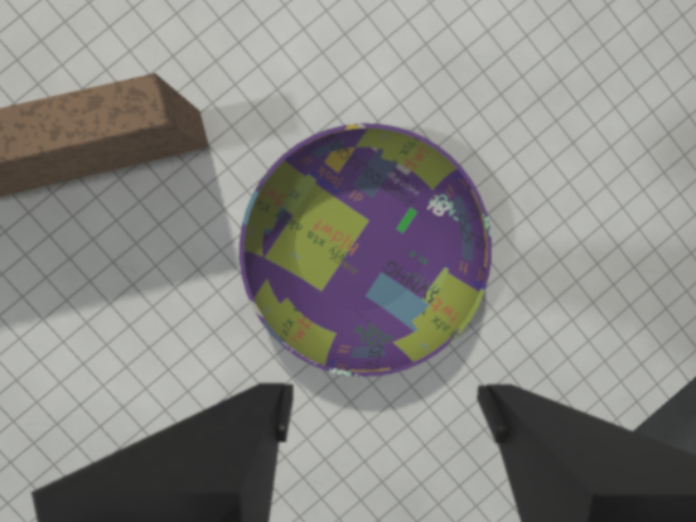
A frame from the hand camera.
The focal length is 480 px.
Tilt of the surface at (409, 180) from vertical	51 degrees
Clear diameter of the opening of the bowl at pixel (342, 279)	127 millimetres
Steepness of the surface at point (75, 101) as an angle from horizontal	0 degrees
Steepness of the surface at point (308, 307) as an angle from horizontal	39 degrees
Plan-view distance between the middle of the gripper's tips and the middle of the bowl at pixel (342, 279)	24 millimetres
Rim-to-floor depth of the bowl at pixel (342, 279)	35 millimetres
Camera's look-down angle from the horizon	82 degrees
